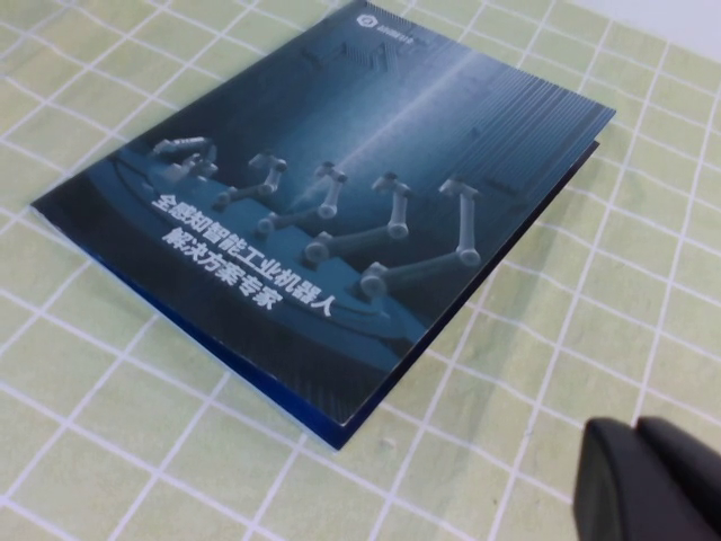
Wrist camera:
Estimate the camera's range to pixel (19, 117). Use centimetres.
The depth is 39.3cm.
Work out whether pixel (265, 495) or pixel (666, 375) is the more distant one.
That's pixel (666, 375).
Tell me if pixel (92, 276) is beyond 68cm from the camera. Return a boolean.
false
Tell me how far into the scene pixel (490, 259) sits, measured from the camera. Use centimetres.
Its depth is about 35.9cm.
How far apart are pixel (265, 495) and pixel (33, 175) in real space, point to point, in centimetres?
~21.6cm
